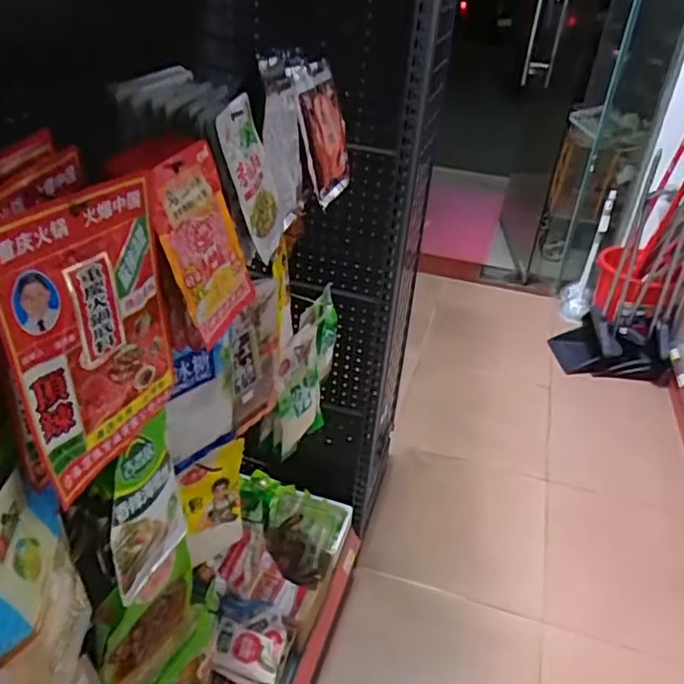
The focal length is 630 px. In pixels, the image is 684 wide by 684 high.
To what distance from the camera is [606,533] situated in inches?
65.57

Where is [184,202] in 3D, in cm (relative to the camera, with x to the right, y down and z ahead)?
(-13.5, -11.9, 53.5)

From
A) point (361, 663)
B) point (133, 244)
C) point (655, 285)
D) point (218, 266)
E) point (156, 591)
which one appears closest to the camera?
point (133, 244)

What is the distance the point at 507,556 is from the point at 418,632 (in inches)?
14.33

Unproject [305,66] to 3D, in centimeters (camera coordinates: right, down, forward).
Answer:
(-4.5, -34.0, 77.3)

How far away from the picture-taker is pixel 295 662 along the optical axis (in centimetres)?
118.0

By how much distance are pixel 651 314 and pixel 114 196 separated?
6.896 ft

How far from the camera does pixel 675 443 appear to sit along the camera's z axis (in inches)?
73.70

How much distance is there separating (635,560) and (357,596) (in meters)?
0.742

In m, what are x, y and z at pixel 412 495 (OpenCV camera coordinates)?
(0.193, 0.419, 1.713)

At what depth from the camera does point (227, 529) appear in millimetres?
861

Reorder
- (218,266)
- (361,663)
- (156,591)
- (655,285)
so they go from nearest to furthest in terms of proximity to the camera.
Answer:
(218,266)
(156,591)
(361,663)
(655,285)

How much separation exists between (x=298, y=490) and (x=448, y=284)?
126.9 centimetres

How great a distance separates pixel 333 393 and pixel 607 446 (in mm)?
1007

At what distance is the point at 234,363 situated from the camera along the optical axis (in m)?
0.770

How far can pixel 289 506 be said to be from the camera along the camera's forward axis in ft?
4.395

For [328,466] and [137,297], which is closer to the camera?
[137,297]

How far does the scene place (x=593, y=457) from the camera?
185.0 cm

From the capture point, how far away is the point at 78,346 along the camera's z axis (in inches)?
17.53

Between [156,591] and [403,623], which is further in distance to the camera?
[403,623]

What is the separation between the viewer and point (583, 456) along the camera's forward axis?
1.861m

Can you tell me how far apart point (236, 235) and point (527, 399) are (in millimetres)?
1607

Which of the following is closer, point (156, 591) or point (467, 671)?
point (156, 591)
